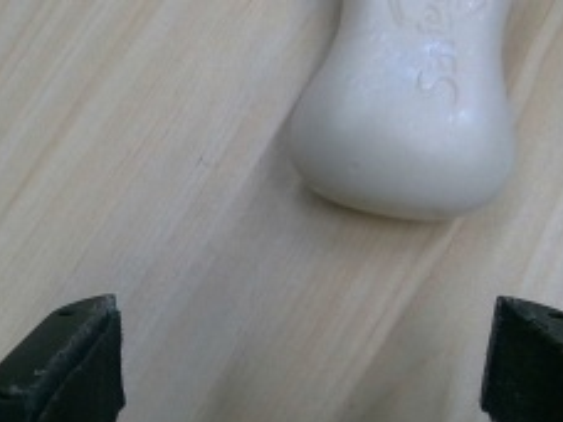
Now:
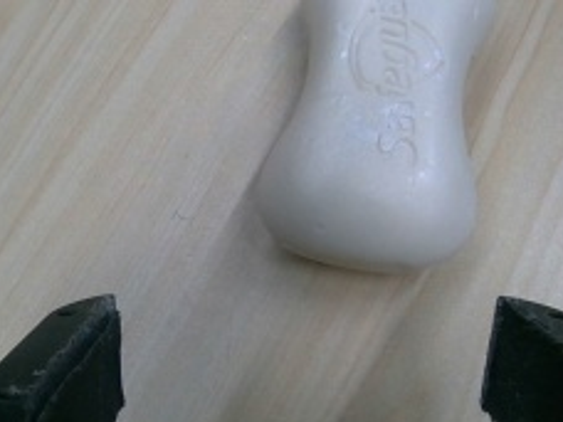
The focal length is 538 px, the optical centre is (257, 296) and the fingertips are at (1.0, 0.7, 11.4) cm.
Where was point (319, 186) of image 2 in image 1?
[356, 124]
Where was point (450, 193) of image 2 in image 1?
[491, 134]
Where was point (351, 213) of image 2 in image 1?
[388, 152]
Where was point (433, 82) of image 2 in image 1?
[475, 21]
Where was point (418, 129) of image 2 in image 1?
[459, 68]
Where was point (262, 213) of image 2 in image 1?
[293, 156]
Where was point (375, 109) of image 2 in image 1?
[415, 46]
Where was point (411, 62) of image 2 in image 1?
[452, 2]
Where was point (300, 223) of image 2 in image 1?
[333, 163]
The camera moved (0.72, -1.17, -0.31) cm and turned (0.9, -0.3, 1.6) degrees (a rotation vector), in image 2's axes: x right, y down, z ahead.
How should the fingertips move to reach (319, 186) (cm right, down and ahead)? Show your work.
In image 1: (356, 124)
Lens distortion: small
Corrected for the turn = (356, 124) rotated by (-0.9, 0.3, -1.6) degrees = (354, 130)
Parallax in y = 130 − 186 = -56 px
Pixels from centre = 130 − 296 = -166 px
Depth = (focal length × move down − pixels from centre × move ahead) / parallax = (538 × (-1.17) − (-166) × (-0.31)) / (-56) = (-629.46 − 51.46) / (-56) = -680.92 / (-56) = 12.2 cm
Right of the camera = (x − centre x) × depth / focal length = (319 − 257) × 12.2 / 538 = 1.4 cm
Down from the camera = (y − centre y) × depth / focal length = (186 − 296) × 12.2 / 538 = -2.5 cm
Offset = (right, down, depth) − fingertips = (1.4, -2.5, 12.2) − (1.0, 0.7, 11.4) = (0.4, -3.2, 0.8) cm
Between the fingers? no
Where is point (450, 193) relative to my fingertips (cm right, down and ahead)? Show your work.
In image 1: (491, 134)
Lens distortion: small
Corrected for the turn = (491, 134) rotated by (-0.9, 0.3, -1.6) degrees = (489, 136)
Parallax in y = 136 − 193 = -57 px
Pixels from centre = 136 − 296 = -160 px
Depth = (focal length × move down − pixels from centre × move ahead) / parallax = (538 × (-1.17) − (-160) × (-0.31)) / (-57) = (-629.46 − 49.6) / (-57) = -679.06 / (-57) = 11.9 cm
Right of the camera = (x − centre x) × depth / focal length = (450 − 257) × 11.9 / 538 = 4.3 cm
Down from the camera = (y − centre y) × depth / focal length = (193 − 296) × 11.9 / 538 = -2.3 cm
Offset = (right, down, depth) − fingertips = (4.3, -2.3, 11.9) − (1.0, 0.7, 11.4) = (3.3, -3.0, 0.5) cm
Between the fingers? no
